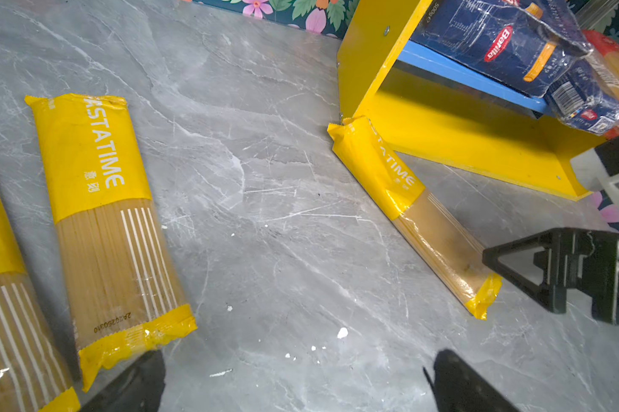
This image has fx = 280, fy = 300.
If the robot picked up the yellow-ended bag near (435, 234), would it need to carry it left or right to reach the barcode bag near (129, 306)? left
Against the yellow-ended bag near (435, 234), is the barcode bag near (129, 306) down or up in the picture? down
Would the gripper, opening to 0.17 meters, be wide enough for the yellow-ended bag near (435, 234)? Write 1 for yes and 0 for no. 1
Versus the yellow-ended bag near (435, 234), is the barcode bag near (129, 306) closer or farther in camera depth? closer
